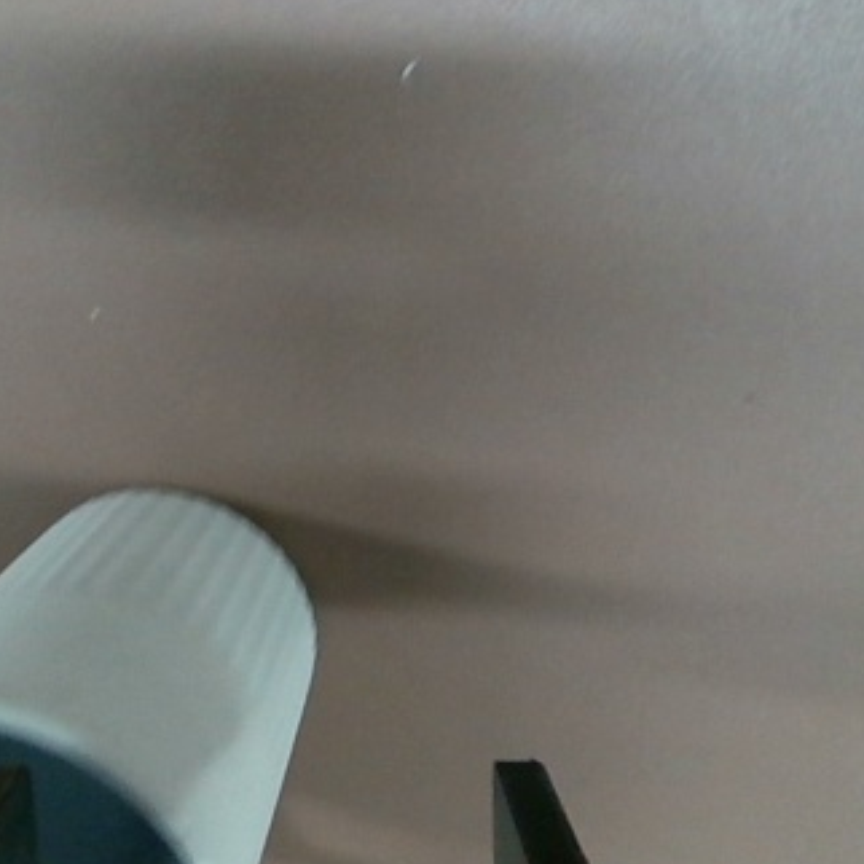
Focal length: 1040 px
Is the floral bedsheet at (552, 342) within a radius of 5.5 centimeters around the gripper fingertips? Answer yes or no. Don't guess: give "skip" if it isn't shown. skip
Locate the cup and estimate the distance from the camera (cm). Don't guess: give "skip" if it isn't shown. (124, 658), 17.9 centimeters
